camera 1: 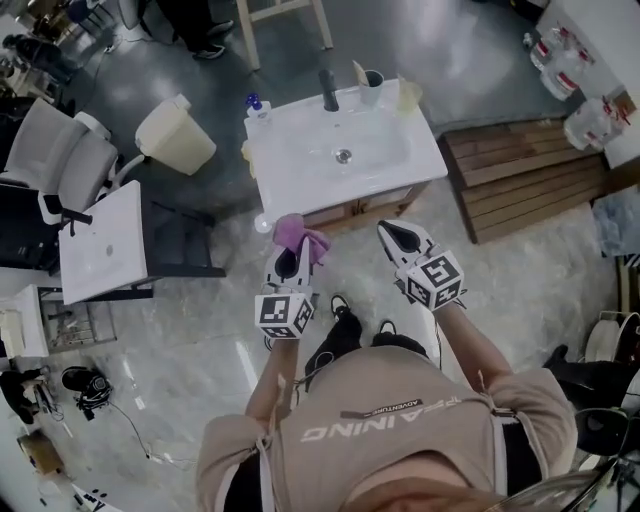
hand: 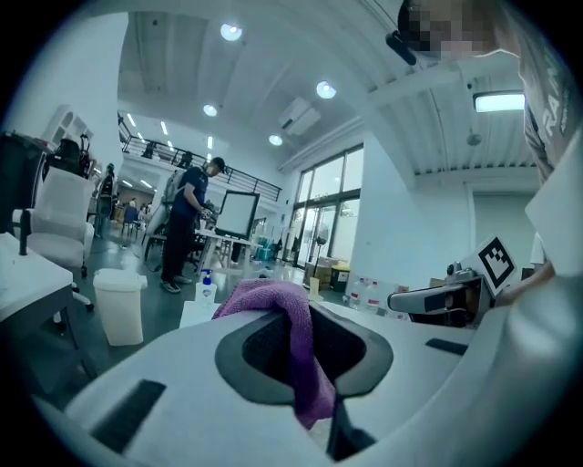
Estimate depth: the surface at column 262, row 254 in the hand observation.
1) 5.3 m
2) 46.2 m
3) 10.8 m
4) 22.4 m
1

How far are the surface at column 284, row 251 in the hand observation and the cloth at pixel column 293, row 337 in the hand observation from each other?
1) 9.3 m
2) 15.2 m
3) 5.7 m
3

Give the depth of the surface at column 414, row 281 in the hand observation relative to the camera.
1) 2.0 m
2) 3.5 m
1

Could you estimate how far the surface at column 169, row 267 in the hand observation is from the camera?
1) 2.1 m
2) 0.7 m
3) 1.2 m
3

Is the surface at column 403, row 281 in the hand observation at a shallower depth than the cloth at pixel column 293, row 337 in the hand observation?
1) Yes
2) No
2

